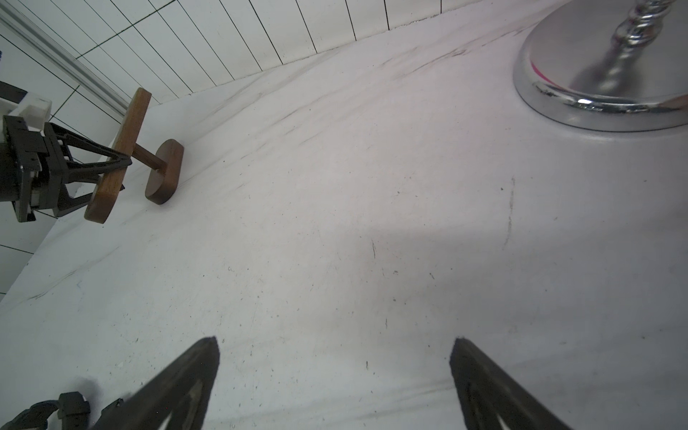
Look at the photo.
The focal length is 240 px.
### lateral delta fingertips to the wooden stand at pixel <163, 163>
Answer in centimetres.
28.9 left

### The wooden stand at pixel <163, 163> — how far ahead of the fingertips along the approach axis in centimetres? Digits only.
33.4

